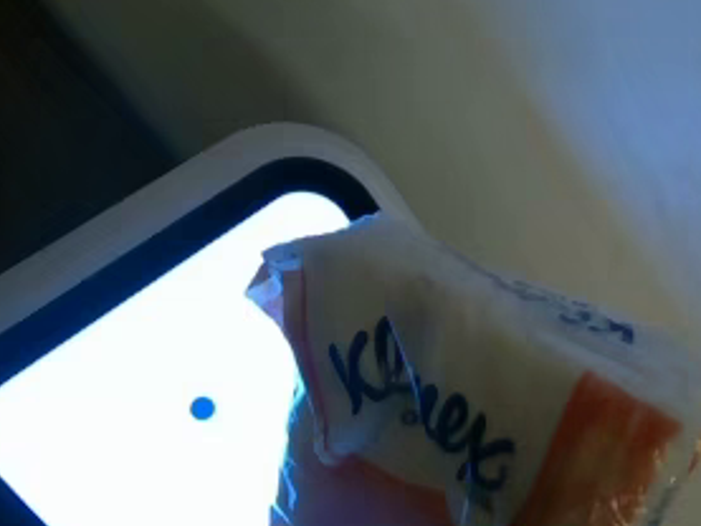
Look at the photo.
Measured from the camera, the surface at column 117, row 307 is 152 mm away.
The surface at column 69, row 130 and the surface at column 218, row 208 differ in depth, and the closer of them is the surface at column 218, row 208.
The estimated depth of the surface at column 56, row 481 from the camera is 143 mm.
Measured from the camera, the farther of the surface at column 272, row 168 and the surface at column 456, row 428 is the surface at column 272, row 168.
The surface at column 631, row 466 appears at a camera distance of 76 mm.
